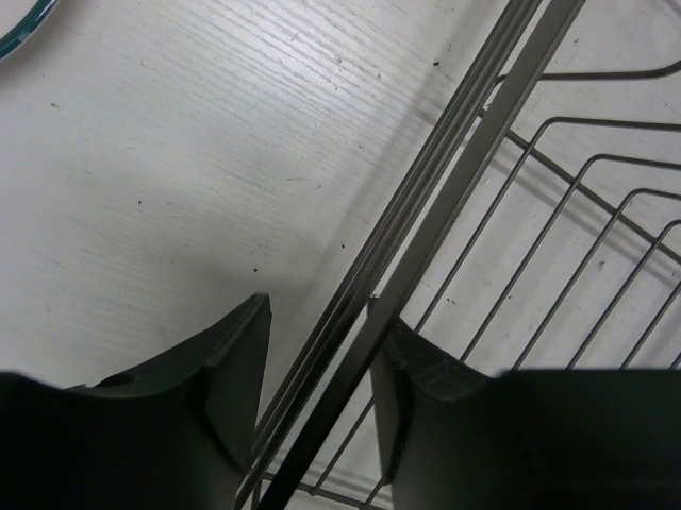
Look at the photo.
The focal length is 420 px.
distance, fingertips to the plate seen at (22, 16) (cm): 15.3
